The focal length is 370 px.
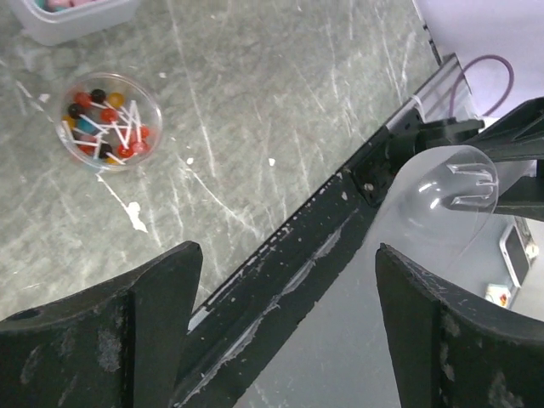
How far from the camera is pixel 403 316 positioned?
0.346ft

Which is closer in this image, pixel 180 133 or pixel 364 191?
pixel 180 133

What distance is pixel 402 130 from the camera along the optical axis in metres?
0.598

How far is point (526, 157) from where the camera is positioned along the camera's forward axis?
0.632 ft

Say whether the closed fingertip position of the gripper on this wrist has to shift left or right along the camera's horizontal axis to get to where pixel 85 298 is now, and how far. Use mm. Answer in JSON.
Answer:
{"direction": "left", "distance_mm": 50}

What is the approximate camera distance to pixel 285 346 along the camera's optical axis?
474mm

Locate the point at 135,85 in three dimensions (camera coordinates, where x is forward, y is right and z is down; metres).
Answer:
(0.386, -0.138, -0.121)

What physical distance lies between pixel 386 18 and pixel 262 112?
0.309 meters

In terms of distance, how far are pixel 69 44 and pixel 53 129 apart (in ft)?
0.269

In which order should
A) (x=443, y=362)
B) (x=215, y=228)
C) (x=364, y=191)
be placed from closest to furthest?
(x=443, y=362) < (x=215, y=228) < (x=364, y=191)

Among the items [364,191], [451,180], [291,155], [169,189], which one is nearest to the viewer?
[451,180]

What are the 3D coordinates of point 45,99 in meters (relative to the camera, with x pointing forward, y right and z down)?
(0.346, -0.203, -0.095)

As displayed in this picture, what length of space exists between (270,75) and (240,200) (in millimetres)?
167

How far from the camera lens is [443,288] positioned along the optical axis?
93 mm

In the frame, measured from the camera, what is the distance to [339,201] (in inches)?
20.90

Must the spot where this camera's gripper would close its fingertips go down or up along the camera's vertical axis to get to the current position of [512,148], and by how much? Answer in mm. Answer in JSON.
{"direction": "up", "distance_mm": 50}

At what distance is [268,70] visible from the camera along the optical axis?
18.55 inches

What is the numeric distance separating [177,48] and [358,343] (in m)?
0.468

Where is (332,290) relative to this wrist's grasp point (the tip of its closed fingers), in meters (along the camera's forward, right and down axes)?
(0.368, 0.081, 0.105)

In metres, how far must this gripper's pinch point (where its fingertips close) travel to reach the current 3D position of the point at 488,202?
0.130

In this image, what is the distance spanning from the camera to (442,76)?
0.677m

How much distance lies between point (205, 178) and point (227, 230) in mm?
67

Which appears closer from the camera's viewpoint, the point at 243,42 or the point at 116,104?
the point at 116,104

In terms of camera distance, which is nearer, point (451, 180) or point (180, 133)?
point (451, 180)

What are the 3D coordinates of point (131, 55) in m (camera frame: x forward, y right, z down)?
(0.385, -0.142, -0.151)

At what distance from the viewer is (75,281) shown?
0.356 m

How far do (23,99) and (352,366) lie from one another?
516mm
